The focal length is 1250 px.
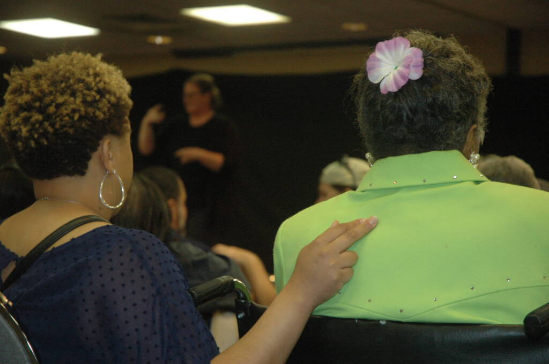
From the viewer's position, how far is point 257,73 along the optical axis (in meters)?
12.2

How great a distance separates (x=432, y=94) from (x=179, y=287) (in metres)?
0.55

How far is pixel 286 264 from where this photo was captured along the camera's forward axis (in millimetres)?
2260

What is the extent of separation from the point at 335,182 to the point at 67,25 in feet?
12.4

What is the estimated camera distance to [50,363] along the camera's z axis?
82.7 inches

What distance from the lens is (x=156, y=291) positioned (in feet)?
6.94

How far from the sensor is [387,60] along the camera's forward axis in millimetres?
2121

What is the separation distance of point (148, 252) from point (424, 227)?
0.49 meters

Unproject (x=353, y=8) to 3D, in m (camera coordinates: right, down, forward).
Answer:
(0.53, -1.17, 8.45)

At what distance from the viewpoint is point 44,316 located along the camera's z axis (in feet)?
6.86

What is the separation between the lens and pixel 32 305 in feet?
6.91

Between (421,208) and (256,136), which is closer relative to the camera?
(421,208)

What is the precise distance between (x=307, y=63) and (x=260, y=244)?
1.95 m

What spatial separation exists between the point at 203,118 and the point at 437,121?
7.38 meters

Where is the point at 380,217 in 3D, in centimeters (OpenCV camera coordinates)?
(17, 6, 206)

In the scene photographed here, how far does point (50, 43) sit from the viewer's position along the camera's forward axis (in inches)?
431

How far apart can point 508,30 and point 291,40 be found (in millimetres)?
2050

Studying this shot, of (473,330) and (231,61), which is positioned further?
(231,61)

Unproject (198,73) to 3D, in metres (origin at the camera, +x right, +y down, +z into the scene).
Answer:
(-0.69, -1.00, 11.49)

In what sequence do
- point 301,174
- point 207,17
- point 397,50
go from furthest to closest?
point 301,174
point 207,17
point 397,50

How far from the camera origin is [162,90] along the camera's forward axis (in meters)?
11.9

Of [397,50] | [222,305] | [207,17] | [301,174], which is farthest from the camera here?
[301,174]

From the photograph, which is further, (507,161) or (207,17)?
(207,17)
